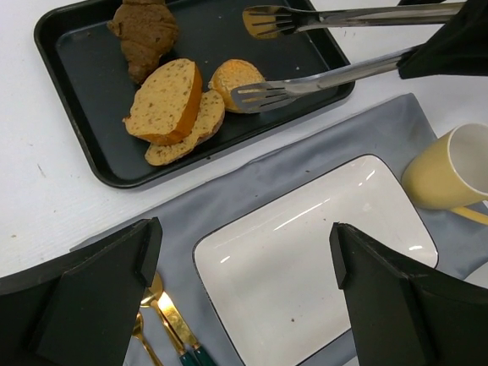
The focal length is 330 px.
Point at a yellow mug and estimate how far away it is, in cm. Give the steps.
Location: (468, 167)
Edges: (457, 213), (480, 124)
Span in pixels = sqrt((480 - 457)^2 + (213 - 124)^2) = 92 px
True span: about 10.7 cm
Distance = focal length * true span / span in pixels = 330 * 10.7 / 92 = 38.4 cm
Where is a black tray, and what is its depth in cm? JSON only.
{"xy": [81, 54], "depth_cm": 39.7}
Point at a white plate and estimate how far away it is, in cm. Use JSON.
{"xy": [265, 269], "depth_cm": 35.3}
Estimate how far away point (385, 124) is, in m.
0.43
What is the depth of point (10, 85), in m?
0.37
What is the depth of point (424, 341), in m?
0.07
